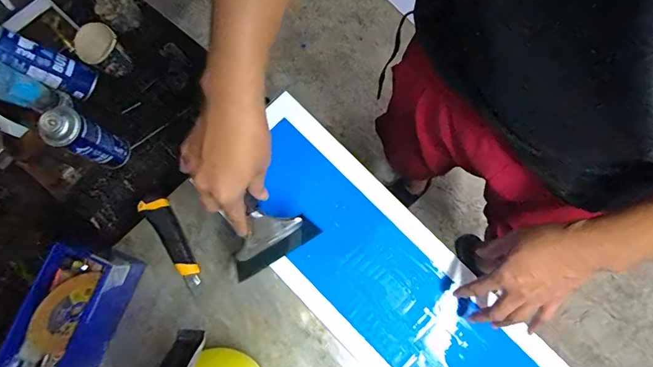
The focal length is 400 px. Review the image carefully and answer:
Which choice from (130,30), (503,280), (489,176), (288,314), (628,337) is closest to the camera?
(503,280)

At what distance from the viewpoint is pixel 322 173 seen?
0.603 meters

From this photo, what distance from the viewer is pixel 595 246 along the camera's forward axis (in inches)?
15.31

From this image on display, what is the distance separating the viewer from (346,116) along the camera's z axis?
1422mm

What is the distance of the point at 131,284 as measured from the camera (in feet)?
1.839

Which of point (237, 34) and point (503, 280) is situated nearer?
point (237, 34)

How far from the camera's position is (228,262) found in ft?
1.922

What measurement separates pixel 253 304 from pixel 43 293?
264 millimetres

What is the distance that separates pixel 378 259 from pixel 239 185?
0.895 ft

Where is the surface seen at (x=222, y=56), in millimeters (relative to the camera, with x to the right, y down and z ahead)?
(-90, -110, 346)

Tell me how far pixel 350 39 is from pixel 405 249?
3.507 ft

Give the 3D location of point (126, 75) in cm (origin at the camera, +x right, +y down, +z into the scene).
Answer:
(-40.2, -21.7, 80.4)

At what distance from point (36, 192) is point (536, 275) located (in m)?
1.526

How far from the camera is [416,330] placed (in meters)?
0.560

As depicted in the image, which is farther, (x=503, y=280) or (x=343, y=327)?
(x=343, y=327)

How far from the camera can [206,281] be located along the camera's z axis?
0.575 metres

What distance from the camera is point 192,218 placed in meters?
0.603

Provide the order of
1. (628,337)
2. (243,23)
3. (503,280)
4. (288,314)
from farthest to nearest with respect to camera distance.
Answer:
1. (628,337)
2. (288,314)
3. (503,280)
4. (243,23)

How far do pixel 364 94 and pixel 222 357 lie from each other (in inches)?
42.56

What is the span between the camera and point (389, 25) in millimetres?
1439

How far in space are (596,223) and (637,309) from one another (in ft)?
4.006

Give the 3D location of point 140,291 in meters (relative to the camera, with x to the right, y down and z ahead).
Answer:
(-0.272, 0.157, 0.583)

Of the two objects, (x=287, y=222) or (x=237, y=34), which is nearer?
(x=237, y=34)
